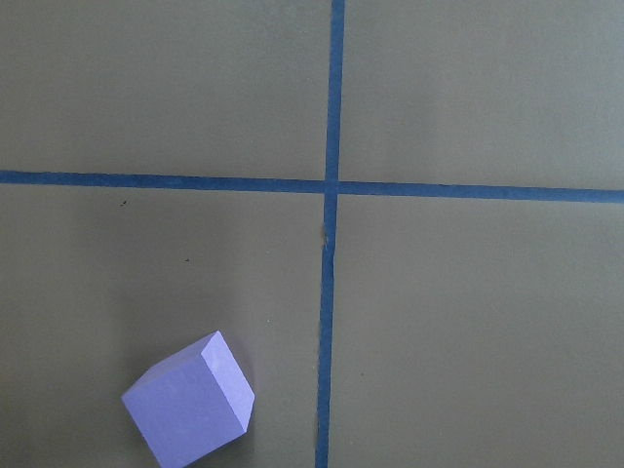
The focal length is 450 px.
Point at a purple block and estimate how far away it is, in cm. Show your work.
Position in the image: (191, 399)
Edge pixels: (141, 432), (243, 375)
Apparent span = √((243 - 141)² + (432 - 375)²) = 117 px
Actual span ≈ 7.8 cm
Distance from the camera = focal length · actual span / apparent span = 450 · 7.8 / 117 = 30.0 cm
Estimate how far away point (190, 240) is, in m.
0.346
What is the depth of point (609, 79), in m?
0.352
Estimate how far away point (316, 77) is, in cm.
34.4
